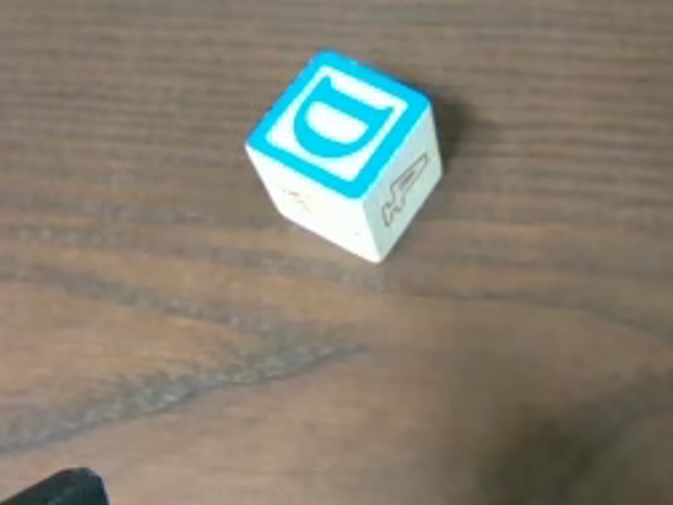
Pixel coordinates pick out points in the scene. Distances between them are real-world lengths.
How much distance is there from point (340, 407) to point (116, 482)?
0.154 ft

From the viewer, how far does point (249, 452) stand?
0.614 ft

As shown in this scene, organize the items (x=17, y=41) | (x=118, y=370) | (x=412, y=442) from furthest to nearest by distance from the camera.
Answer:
(x=17, y=41) → (x=118, y=370) → (x=412, y=442)

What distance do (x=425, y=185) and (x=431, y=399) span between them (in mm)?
49

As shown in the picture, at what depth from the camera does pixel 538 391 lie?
0.179m

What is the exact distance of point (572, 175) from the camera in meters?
0.199

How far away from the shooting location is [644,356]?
177mm

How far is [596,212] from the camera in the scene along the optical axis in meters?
0.194

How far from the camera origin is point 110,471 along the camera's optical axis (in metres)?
0.192

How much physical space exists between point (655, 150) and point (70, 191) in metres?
0.141

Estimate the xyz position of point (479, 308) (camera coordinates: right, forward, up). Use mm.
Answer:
(32, 190, -12)

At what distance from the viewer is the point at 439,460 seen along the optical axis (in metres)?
0.177

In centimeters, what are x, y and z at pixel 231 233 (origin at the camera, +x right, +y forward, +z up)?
(-2.3, 21.1, 0.4)

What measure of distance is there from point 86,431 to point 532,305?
9.7cm

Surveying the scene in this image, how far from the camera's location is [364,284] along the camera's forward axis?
0.650ft

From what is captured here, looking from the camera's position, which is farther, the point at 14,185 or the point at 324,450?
the point at 14,185

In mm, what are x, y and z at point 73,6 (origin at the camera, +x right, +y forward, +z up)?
(-70, 253, 67)

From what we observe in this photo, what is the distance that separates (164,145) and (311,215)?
0.167ft

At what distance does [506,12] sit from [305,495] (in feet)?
0.429

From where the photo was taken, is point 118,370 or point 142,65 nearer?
point 118,370

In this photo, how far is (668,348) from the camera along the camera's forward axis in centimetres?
17.7

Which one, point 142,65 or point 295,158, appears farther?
point 142,65

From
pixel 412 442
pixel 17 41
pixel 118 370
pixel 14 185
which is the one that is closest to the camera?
pixel 412 442
